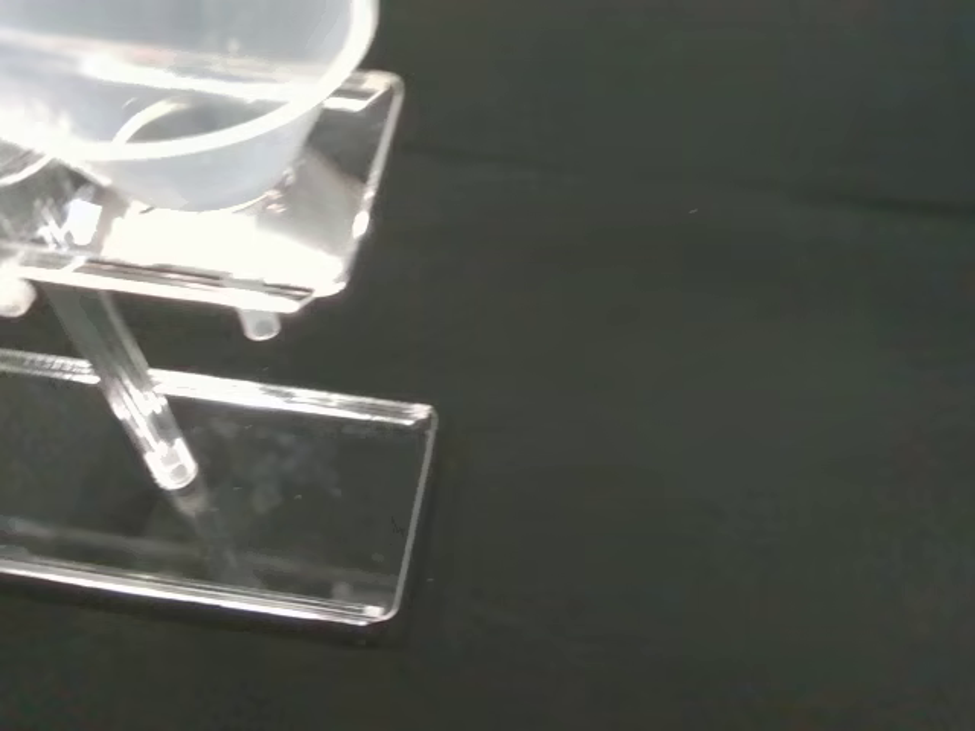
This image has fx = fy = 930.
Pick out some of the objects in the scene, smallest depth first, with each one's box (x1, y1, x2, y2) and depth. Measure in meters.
translucent plastic cup: [0, 0, 378, 210]; 0.231 m
clear plastic tube: [44, 285, 198, 490]; 0.296 m

